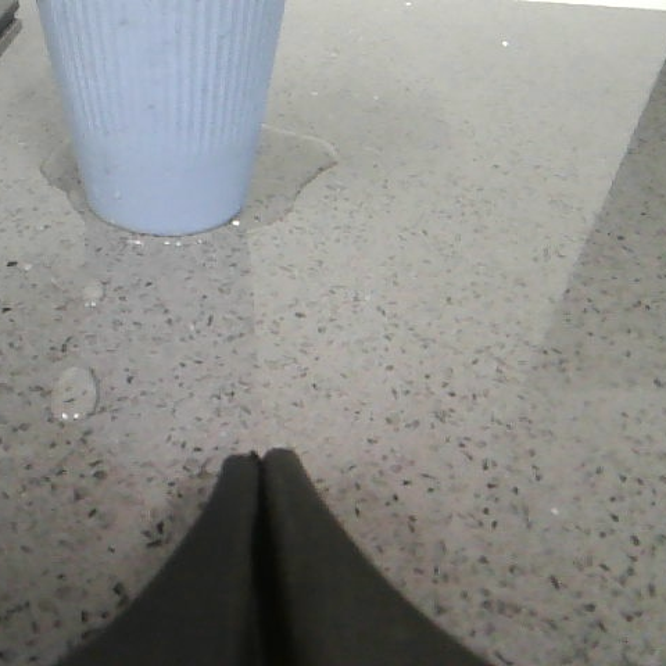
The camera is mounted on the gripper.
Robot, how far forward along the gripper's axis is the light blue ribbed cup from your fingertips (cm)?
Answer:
About 10 cm.
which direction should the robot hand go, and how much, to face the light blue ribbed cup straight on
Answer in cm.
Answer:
3 cm left, 7 cm up.
